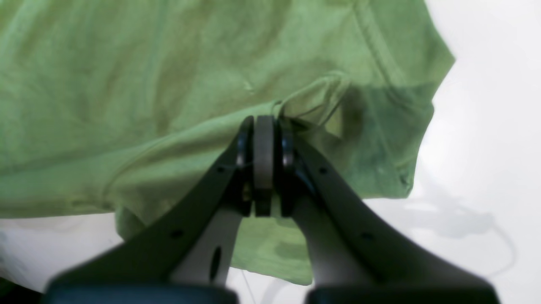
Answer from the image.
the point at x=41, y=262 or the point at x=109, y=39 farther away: The point at x=41, y=262.
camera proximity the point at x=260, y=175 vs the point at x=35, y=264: The point at x=260, y=175.
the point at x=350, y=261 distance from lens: 5.5 cm.
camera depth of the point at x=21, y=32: 16.4 cm.
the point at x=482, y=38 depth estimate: 11.0 cm.
